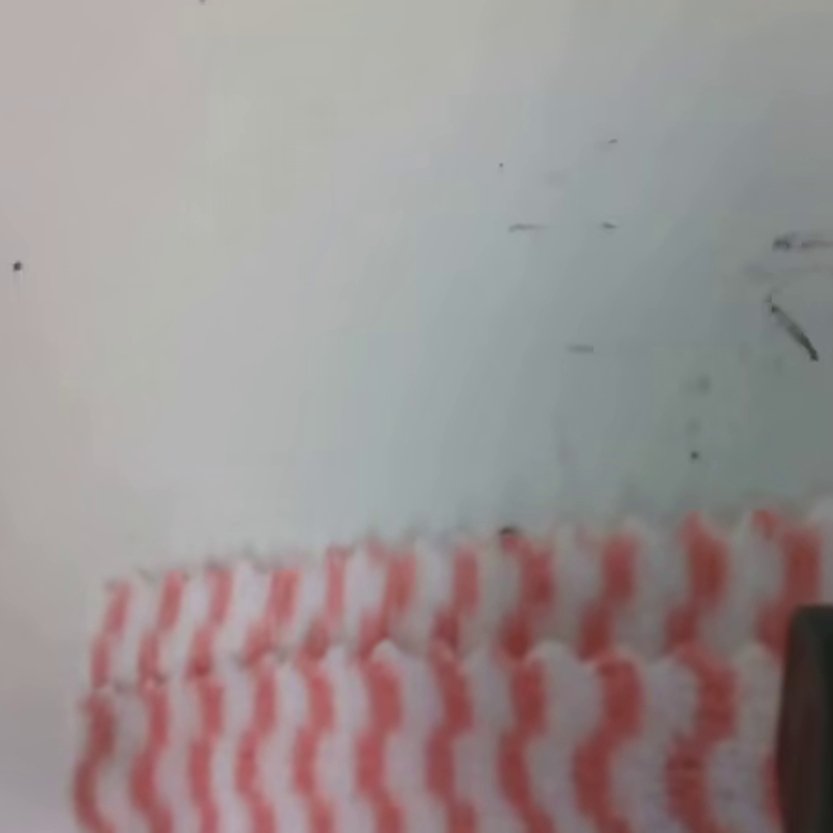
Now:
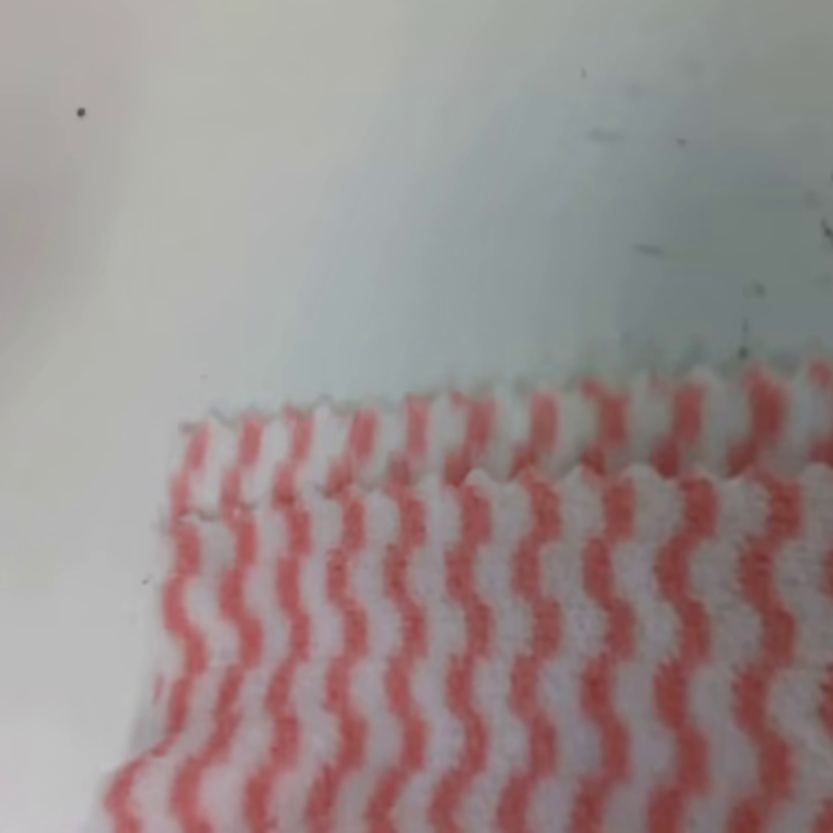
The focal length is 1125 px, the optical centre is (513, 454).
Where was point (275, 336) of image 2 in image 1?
[198, 491]
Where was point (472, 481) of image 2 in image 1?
[380, 656]
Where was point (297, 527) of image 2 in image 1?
[210, 705]
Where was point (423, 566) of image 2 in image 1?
[333, 756]
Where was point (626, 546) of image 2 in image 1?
[539, 744]
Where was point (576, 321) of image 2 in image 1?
[494, 476]
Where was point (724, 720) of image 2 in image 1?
out of view
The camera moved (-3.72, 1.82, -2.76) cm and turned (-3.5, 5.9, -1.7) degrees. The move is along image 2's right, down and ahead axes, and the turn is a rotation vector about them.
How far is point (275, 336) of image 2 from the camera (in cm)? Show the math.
Match in image 1: (198, 491)
Lens distortion: small
Corrected for the turn = (198, 491) rotated by (3.5, -5.9, 1.7) degrees = (69, 411)
Disparity in x = 69 − 275 = -206 px
Pixels from centre = 69 − 513 = -444 px
Depth = (focal length × move right − pixels from centre × move ahead) / disparity = (1125 × (-3.72) − (-444) × (-2.76)) / (-206) = (-4185 − 1225.44) / (-206) = -5410.44 / (-206) = 26.3 cm
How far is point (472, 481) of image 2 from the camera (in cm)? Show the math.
Match in image 1: (380, 656)
Lens distortion: small
Corrected for the turn = (380, 656) rotated by (3.5, -5.9, 1.7) degrees = (257, 583)
Disparity in x = 257 − 472 = -215 px
Pixels from centre = 257 − 513 = -256 px
Depth = (focal length × move right − pixels from centre × move ahead) / disparity = (1125 × (-3.72) − (-256) × (-2.76)) / (-215) = (-4185 − 706.56) / (-215) = -4891.56 / (-215) = 22.8 cm
